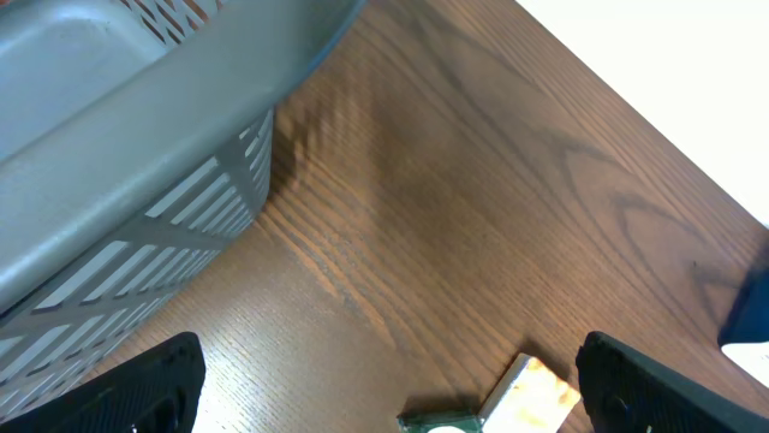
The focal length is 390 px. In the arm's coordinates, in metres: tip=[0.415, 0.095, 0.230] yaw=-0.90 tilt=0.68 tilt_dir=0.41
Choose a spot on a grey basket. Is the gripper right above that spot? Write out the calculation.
Grey basket: at (135, 164)
Going straight down, the gripper lands at: (326, 312)
Error right in the image: about -0.055 m
Error up in the image: about 0.041 m
Image right, in the arm's axes = (cos(yaw), sin(yaw)) = (cos(-0.90), sin(-0.90)) = (0.622, -0.783)
Image up, in the arm's axes = (-sin(yaw), cos(yaw)) = (0.783, 0.622)
Move = error right * image right + error up * image up = -0.055 * (0.622, -0.783) + 0.041 * (0.783, 0.622) = (-0.002, 0.069) m
Target = tip + move = (0.415, 0.095) + (-0.002, 0.069) = (0.413, 0.164) m
Distance to move = sqrt((-0.002)^2 + 0.069^2) = 0.069 m
Lined up (within 0.02 m)? 0.069 >= 0.02, so no
